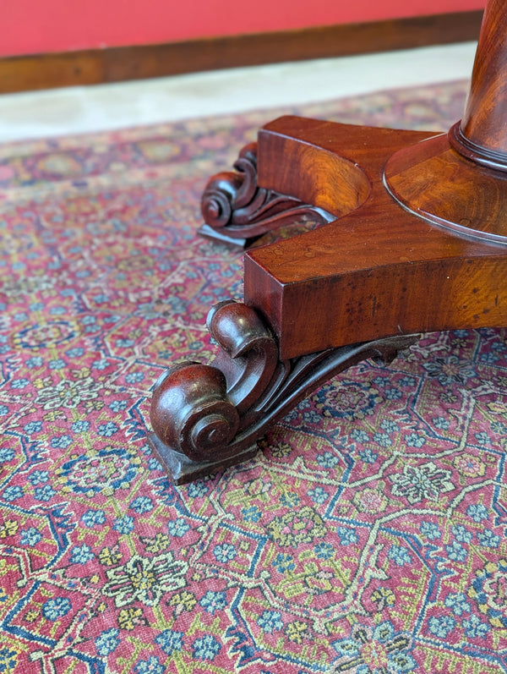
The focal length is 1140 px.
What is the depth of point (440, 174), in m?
0.954
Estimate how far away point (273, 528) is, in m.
0.857
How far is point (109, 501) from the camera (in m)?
0.884
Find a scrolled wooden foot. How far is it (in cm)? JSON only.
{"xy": [240, 392], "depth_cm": 88.9}
